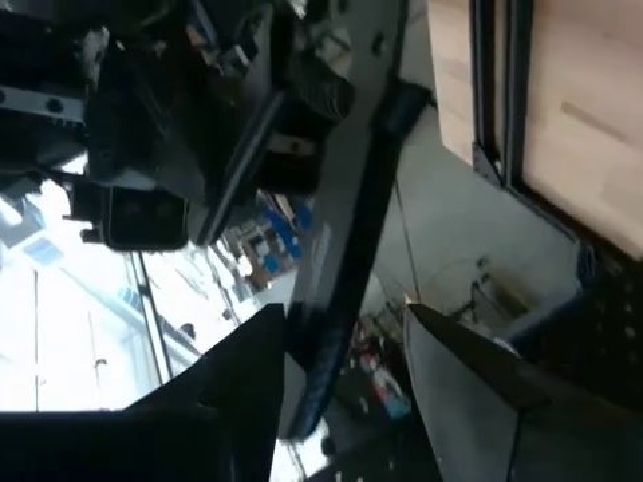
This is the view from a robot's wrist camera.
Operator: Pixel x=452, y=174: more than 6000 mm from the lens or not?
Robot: nope
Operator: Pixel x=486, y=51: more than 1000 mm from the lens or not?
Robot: nope
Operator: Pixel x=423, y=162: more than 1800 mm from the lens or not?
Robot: yep
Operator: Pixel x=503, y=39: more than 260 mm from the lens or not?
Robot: yep
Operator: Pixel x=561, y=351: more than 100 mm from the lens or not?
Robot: yep
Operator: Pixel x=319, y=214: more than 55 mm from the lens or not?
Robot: yep
